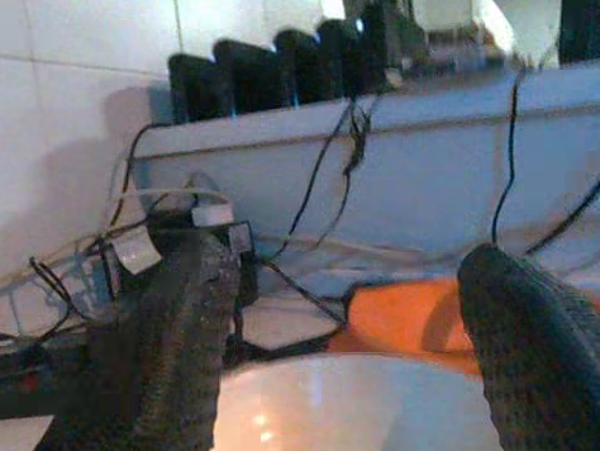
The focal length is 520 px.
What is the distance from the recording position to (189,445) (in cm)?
7.1

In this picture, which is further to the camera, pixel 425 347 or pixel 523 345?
pixel 425 347

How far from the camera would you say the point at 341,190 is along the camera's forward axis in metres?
0.616

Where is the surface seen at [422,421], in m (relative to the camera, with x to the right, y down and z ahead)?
(0.058, 0.093, 0.242)

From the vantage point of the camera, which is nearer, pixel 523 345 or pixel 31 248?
pixel 523 345

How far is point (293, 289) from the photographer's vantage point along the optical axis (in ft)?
2.076

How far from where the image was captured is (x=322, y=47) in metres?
0.668

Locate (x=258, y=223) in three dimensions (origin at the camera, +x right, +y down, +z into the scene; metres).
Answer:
(-0.055, -0.001, 0.691)

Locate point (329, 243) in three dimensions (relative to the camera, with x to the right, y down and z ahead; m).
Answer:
(0.036, 0.024, 0.632)

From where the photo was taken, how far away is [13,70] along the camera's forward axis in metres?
0.630

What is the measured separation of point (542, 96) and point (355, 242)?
0.256 meters

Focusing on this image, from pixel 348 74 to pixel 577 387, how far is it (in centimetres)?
63.4

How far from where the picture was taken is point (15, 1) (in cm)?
63.5

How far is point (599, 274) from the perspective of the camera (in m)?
0.491

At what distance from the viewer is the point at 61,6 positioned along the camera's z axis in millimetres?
687

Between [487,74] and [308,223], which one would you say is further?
[308,223]

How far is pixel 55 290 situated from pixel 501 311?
2.157 feet

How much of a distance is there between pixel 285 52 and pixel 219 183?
198 millimetres

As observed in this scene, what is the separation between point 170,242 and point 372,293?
0.282 m

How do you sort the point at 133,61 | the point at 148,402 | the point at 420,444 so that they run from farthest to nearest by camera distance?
the point at 133,61, the point at 420,444, the point at 148,402

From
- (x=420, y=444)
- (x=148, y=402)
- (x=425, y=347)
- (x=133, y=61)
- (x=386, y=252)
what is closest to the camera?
(x=148, y=402)

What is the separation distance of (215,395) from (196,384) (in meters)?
0.013

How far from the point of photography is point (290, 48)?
0.694 metres
